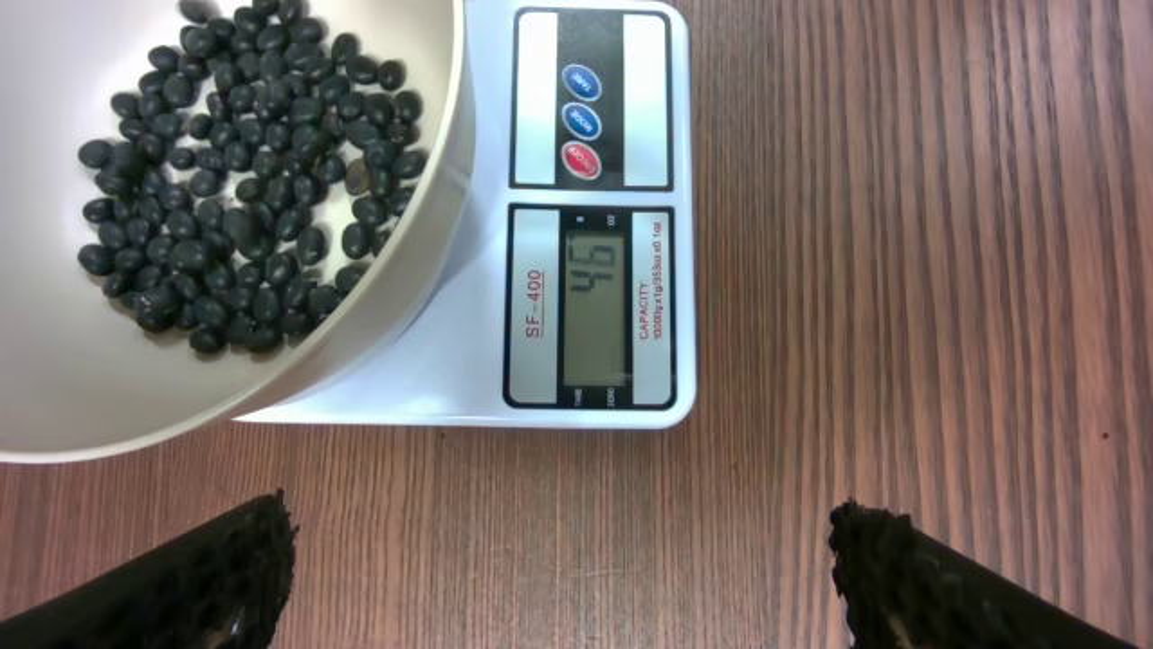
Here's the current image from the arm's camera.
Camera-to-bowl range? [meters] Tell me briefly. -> Roughly 0.160 meters from the viewpoint.
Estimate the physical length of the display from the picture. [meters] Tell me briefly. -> 0.050 meters or so.
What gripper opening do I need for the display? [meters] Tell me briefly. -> 0.020 meters wide.
